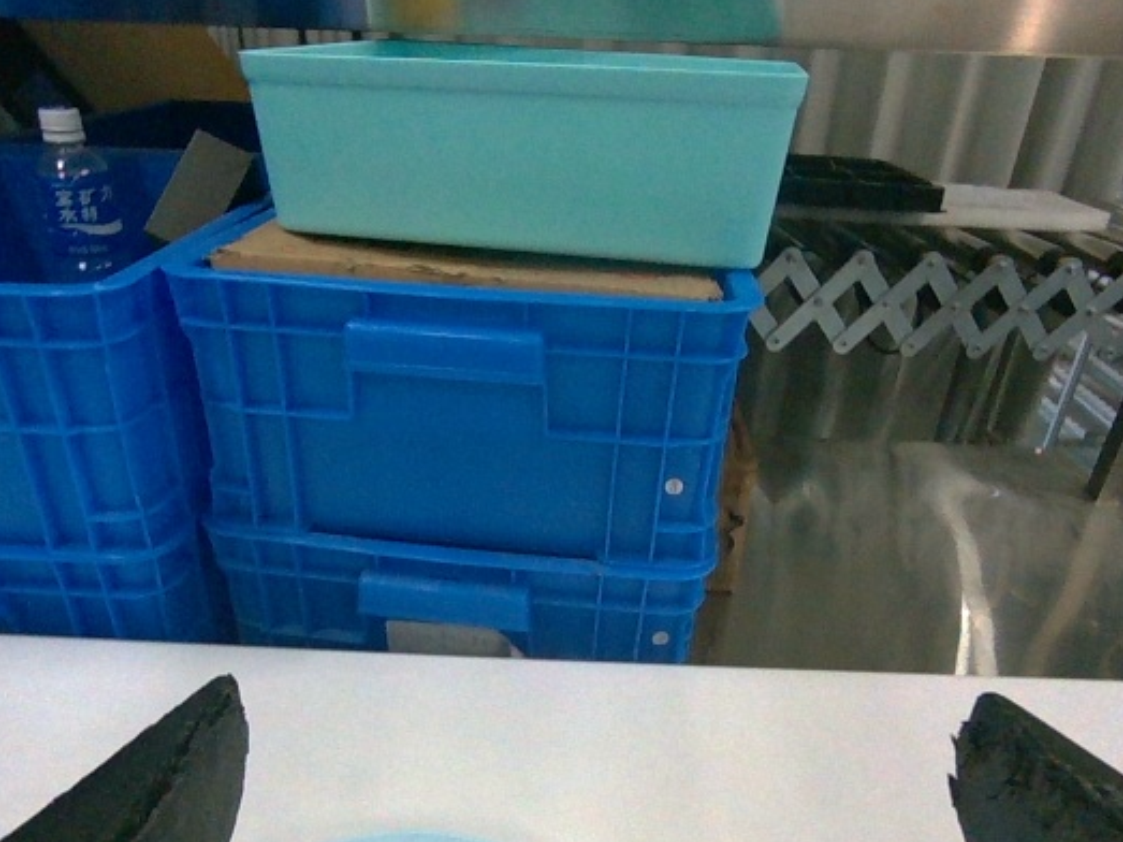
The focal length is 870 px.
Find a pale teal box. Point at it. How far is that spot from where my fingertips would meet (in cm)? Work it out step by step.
Where the fingertips would meet: pixel (598, 712), depth ~ 10.1 cm
Pale teal box: pixel (520, 149), depth ~ 47.6 cm
Forward = object depth - fingertip depth = 47.6 - 10.1 = 37.5 cm
Right of the fingertips ~ -0.9 cm
Down from the fingertips ~ -22.7 cm
Distance = sqrt(forward**2 + right**2 + down**2) = sqrt(37.5**2 + (-0.9)**2 + (-22.7)**2) = 43.8 cm
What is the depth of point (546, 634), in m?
0.539
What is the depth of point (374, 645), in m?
0.560
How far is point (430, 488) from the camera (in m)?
0.501
